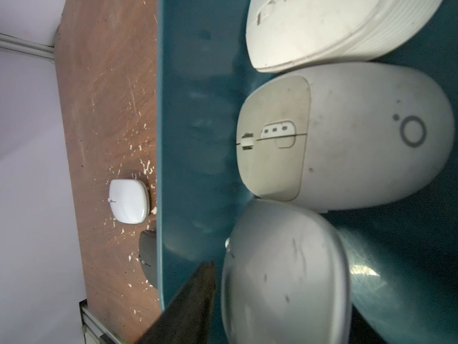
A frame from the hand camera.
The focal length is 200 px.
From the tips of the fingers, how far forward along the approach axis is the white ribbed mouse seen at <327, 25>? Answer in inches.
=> 1.4in forward.
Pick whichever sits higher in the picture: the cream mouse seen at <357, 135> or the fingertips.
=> In the picture, the cream mouse seen at <357, 135> appears higher than the fingertips.
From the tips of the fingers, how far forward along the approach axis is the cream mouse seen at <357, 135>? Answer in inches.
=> 0.3in forward.
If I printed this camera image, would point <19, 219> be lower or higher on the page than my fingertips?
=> In the camera image, point <19, 219> appears higher than the fingertips.
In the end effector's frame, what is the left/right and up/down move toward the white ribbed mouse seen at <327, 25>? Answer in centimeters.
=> Move the gripper 2.8cm to the right and 9.8cm up.
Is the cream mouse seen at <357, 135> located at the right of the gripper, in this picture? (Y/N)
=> Y
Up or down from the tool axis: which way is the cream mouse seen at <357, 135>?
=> In the gripper's frame, pointing straight at the cream mouse seen at <357, 135> requires the gripper to move up.
